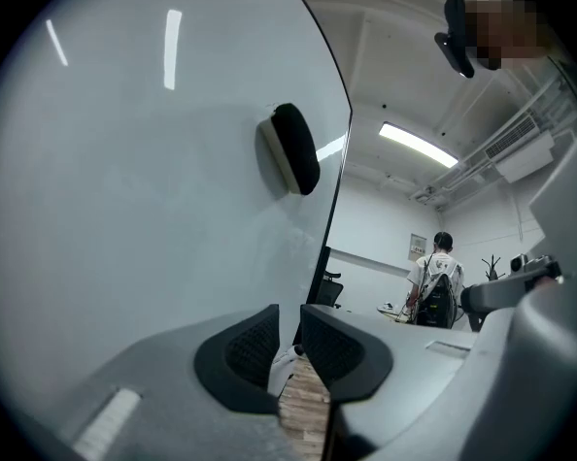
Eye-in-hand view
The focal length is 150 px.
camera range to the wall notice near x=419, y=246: 252.0 centimeters
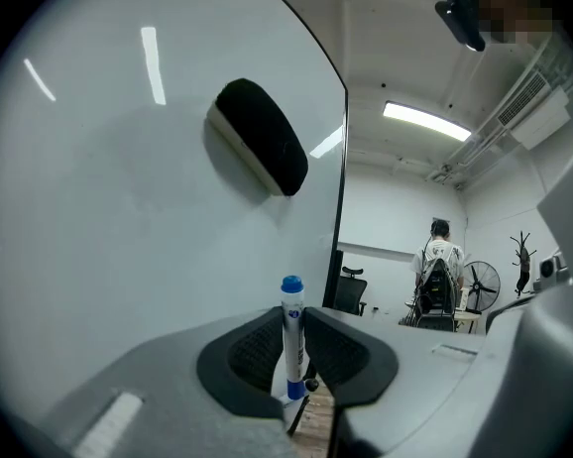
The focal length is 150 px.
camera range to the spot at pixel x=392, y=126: 188.9 centimeters
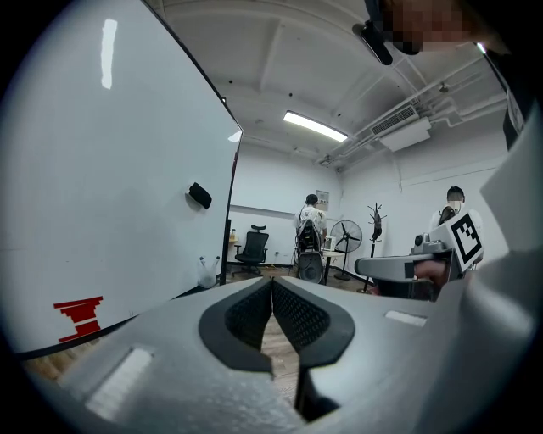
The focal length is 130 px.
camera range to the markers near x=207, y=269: 50.9 centimeters
